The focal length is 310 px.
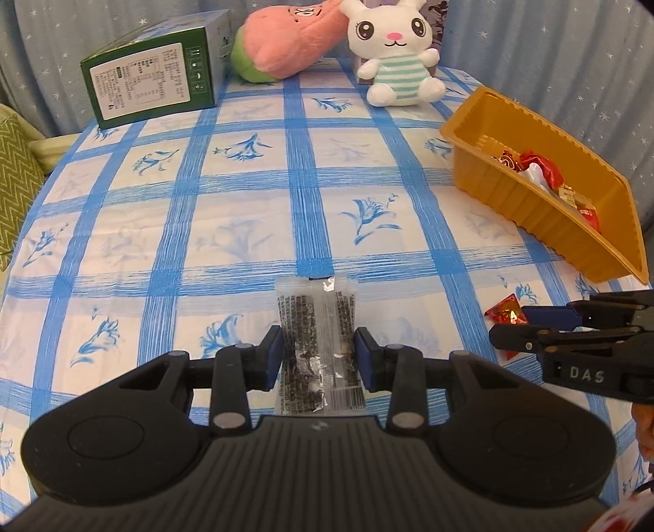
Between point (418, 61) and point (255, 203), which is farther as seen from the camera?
point (418, 61)

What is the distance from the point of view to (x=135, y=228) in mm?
253

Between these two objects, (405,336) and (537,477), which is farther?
(405,336)

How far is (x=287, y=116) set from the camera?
0.372 m

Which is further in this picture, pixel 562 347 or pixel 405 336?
pixel 405 336

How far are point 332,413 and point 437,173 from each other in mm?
281

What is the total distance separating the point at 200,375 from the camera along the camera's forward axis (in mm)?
86

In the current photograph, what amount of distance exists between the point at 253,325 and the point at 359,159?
212mm

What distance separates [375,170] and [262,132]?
0.146m

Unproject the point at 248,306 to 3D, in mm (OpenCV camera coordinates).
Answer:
(-52, 35, 217)

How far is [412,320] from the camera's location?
21.6 cm

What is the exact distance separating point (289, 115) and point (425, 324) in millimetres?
311

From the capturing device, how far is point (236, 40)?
0.392 m

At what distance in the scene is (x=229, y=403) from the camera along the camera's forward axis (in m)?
0.067

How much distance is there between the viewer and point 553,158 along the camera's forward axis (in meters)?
0.325

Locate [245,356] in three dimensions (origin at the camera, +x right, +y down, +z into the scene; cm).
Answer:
(-2.6, 3.4, 10.0)

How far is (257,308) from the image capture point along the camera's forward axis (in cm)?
21.7
